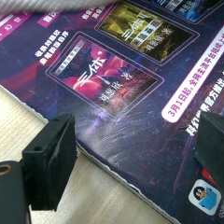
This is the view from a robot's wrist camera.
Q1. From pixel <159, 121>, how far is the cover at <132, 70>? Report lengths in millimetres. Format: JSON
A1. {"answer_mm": 38}

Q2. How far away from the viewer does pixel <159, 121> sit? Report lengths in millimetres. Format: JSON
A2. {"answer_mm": 113}

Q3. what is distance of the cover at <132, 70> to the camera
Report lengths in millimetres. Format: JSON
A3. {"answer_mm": 129}

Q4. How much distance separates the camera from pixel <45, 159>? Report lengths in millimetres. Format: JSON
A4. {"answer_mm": 62}

